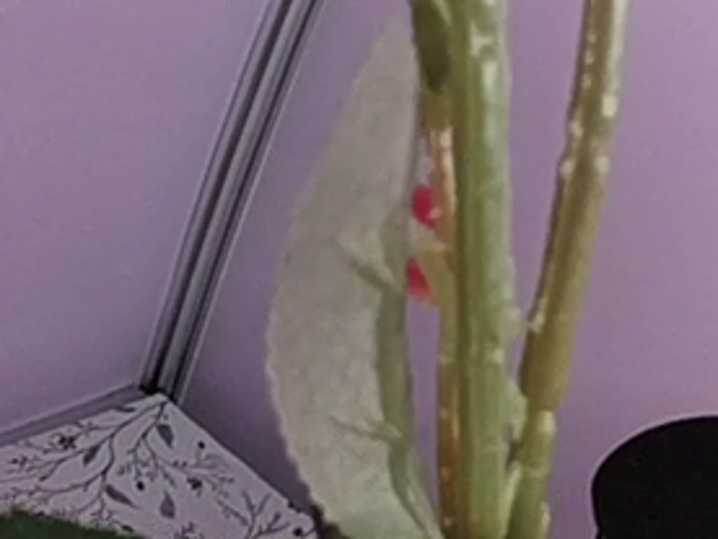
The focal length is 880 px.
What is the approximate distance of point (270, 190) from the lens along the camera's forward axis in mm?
758

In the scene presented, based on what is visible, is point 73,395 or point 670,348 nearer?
point 670,348

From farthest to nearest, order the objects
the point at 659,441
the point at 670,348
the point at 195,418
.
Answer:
the point at 195,418
the point at 670,348
the point at 659,441

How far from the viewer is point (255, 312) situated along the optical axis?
0.784m

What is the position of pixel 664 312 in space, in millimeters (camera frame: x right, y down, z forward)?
(212, 32, 589)

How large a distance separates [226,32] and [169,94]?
0.067 m

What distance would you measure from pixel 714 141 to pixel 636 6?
10.8cm

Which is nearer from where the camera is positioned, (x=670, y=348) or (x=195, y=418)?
(x=670, y=348)

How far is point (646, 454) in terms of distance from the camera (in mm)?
236

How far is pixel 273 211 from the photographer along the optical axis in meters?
0.759

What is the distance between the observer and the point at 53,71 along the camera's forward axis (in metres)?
0.548

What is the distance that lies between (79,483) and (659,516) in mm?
543

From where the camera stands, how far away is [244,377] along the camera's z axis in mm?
799

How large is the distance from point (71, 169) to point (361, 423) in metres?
0.576

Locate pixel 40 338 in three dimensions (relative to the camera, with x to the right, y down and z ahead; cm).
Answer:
(-25.4, 5.7, 67.4)

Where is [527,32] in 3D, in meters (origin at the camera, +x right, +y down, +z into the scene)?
(0.120, -0.170, 0.611)

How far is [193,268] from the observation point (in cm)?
78.5

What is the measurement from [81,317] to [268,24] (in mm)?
283

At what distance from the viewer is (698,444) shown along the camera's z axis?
0.233 metres

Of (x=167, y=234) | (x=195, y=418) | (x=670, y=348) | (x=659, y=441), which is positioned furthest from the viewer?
(x=195, y=418)

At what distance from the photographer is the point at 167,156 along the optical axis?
69.2 cm

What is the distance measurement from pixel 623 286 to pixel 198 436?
0.392 meters
